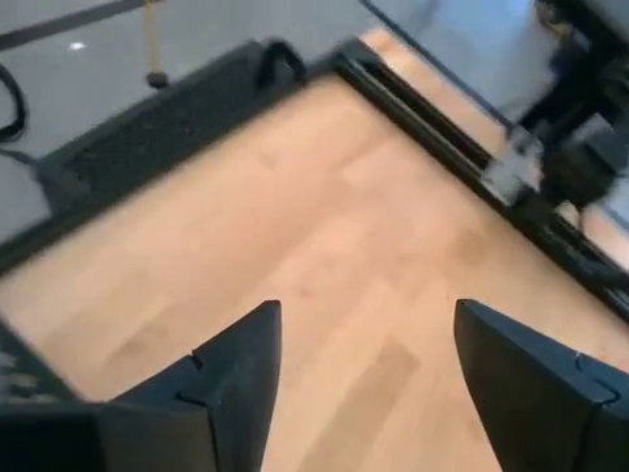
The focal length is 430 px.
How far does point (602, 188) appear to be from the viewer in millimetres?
532

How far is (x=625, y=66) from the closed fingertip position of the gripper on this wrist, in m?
0.334

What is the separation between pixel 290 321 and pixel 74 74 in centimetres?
151.9

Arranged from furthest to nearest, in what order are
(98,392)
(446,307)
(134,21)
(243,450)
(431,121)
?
1. (134,21)
2. (431,121)
3. (446,307)
4. (98,392)
5. (243,450)

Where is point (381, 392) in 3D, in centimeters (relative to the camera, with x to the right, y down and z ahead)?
(7.0, 16.2, 43.5)

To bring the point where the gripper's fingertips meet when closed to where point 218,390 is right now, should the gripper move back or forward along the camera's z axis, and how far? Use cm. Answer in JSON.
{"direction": "back", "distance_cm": 4.6}

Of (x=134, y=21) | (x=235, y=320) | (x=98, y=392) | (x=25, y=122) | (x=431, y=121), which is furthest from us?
(x=134, y=21)

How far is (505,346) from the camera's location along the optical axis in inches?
3.09

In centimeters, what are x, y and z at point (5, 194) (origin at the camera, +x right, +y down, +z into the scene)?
(-89.6, -12.0, 124.9)

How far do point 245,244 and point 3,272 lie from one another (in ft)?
0.711

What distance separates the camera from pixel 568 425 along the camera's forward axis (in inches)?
2.43

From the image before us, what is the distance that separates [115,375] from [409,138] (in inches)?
19.63

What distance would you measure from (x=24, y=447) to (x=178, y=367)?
0.034m

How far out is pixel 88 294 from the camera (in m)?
0.387

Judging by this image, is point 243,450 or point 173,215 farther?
point 173,215

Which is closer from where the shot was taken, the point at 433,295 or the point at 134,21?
the point at 433,295

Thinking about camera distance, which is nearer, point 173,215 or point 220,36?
point 173,215

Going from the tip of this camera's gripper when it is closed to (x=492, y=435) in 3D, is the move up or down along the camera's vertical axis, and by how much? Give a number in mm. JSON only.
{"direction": "down", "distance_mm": 21}

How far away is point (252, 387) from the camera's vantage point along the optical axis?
7.9 centimetres

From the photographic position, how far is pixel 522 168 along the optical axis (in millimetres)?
660

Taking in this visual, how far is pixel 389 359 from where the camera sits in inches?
17.95

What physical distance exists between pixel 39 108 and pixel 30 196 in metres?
0.342

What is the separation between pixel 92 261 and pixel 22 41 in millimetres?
1559

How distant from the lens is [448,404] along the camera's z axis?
452 millimetres

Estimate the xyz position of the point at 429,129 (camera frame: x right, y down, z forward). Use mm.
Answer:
(178, -165, 652)

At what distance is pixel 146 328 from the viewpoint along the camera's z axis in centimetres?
38.9

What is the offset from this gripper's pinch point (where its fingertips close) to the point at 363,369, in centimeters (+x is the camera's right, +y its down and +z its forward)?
(3.8, 11.9, 33.2)
